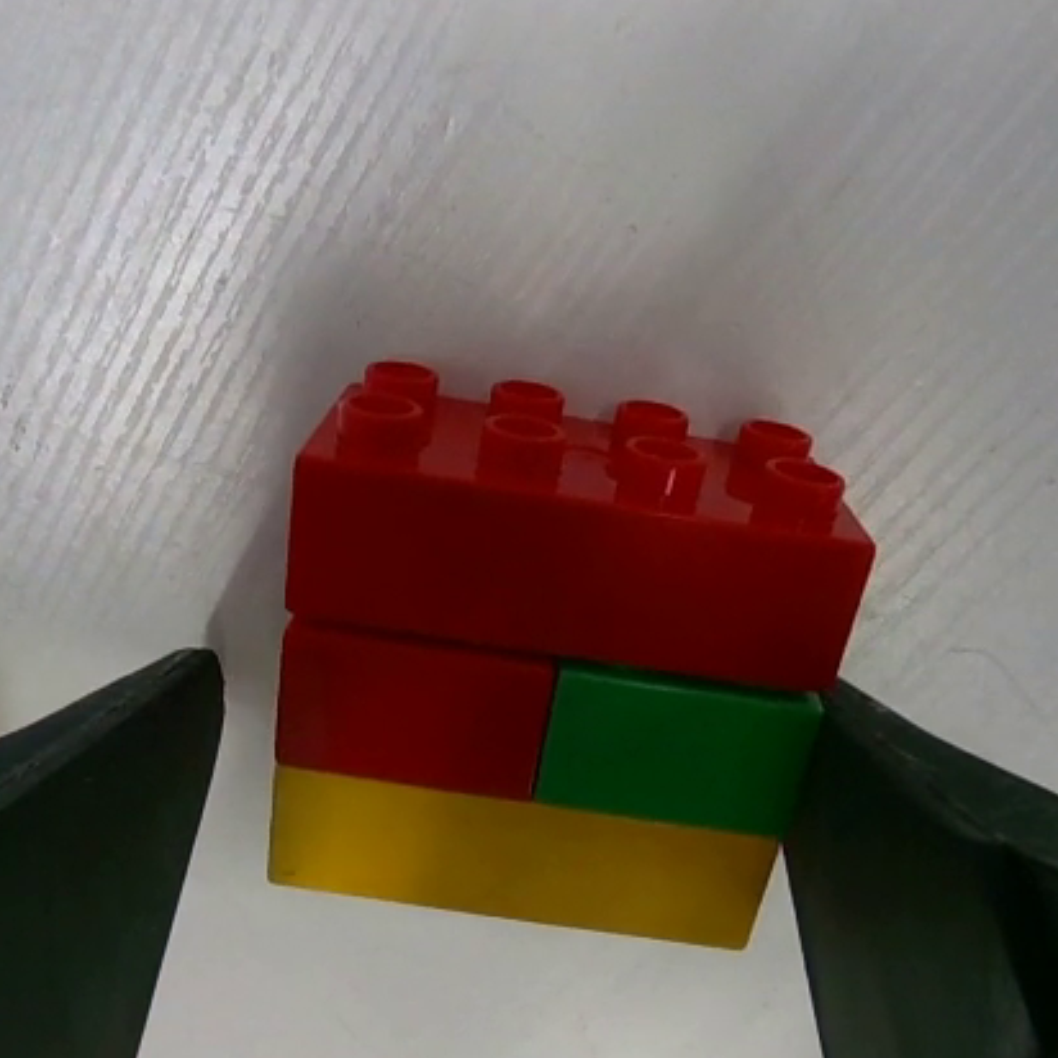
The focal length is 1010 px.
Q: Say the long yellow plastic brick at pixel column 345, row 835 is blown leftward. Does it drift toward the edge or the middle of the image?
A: the edge
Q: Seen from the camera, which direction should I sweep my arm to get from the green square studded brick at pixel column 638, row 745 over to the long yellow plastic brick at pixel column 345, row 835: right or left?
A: left
